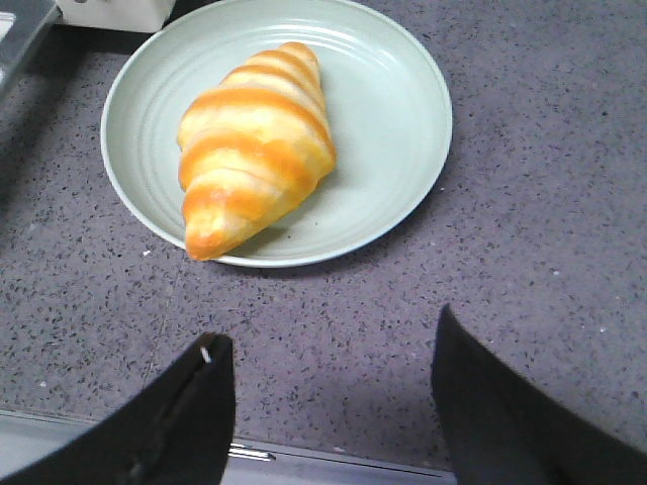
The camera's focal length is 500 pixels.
Q1. what's the in-plane offset to the pale green plate at pixel (385, 88) from the tool tip's line
A1. Right 37 millimeters, up 44 millimeters.

Q2. Does the hand have to go higher or lower in its camera image to point at the bread at pixel (255, 140)?
A2. Up.

Q3. For the bread at pixel (255, 140), what's the left/right correction for the gripper?
A3. Left 35 millimeters.

Q4. What forward advance puts the fingertips level with the pale green plate at pixel (385, 88)?
A4. 233 millimeters.

Q5. Distance the end effector must still advance to come level with the bread at pixel (255, 140)?
A5. 139 millimeters.

